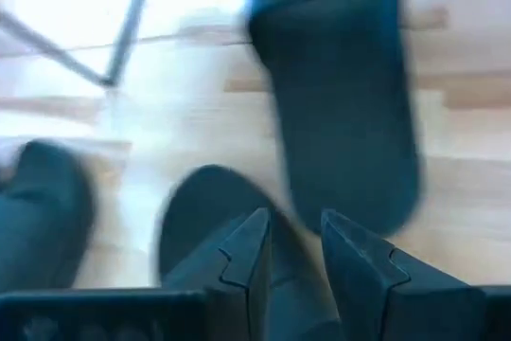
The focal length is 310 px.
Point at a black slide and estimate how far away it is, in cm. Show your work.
Pixel: (326, 42)
Edges: (279, 122), (409, 105)
Size in pixels = √((409 - 279)² + (122 - 105)²) = 131 px
True size ≈ 7.9 cm
Depth = focal length · true size / size in pixels = 310 · 7.9 / 131 = 18.7 cm
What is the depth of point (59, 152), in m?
0.260
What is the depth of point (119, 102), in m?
0.288
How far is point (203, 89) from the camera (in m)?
0.254
